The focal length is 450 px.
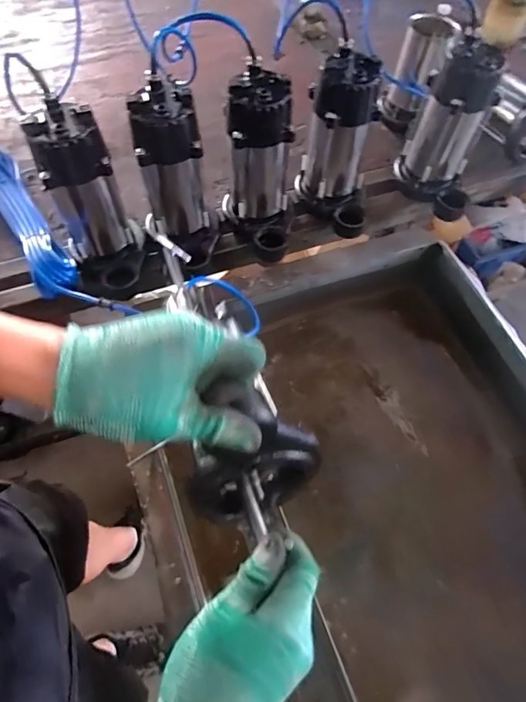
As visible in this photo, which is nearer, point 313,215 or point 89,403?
point 89,403

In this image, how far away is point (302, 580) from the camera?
0.305 meters

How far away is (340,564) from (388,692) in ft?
0.507

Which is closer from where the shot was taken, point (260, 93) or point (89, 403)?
point (89, 403)

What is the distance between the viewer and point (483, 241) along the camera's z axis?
1639mm

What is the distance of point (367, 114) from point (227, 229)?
277 millimetres

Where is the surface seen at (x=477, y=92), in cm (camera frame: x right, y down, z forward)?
(30.3, -36.6, 63.7)

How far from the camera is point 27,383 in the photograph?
0.255 metres

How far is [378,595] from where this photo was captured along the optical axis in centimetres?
65.8

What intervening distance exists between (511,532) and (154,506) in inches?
21.86

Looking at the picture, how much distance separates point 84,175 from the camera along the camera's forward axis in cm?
57.8

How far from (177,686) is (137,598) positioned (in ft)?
3.377

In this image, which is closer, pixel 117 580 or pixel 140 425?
pixel 140 425

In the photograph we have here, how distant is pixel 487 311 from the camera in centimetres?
70.7

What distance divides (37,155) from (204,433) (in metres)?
0.464

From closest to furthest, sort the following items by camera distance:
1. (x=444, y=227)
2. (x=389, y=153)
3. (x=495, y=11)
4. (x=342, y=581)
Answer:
(x=342, y=581) → (x=389, y=153) → (x=495, y=11) → (x=444, y=227)

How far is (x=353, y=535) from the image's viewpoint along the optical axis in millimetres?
642

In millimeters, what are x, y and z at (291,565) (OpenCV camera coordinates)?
(20, 151, 315)

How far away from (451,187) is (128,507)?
105.6 cm

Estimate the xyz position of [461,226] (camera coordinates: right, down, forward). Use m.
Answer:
(0.654, -0.410, 1.480)

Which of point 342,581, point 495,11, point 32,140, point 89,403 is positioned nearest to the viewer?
point 89,403

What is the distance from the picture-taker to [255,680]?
270mm

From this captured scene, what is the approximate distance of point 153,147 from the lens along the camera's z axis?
0.583 metres
